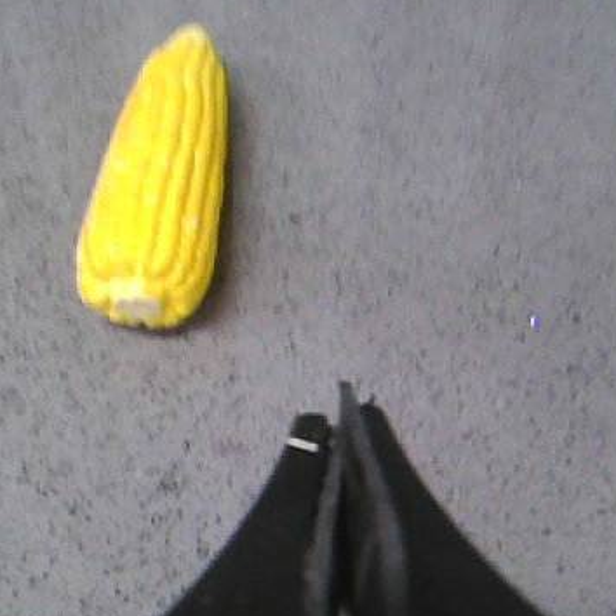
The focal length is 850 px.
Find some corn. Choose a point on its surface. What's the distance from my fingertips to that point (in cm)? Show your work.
Where the fingertips would meet: pixel (348, 477), depth ≈ 11.7 cm
Corn: pixel (152, 218), depth ≈ 31.6 cm
Forward = object depth - fingertip depth = 31.6 - 11.7 = 19.9 cm
Right of the fingertips ≈ -6.7 cm
Down from the fingertips ≈ -4.1 cm
Total distance = √(forward² + right² + down²) = √(19.9² + (-6.7)² + (-4.1)²) = 21.4 cm
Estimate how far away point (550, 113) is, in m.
0.432
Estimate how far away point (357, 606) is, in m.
0.089
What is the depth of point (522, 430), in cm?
30.7
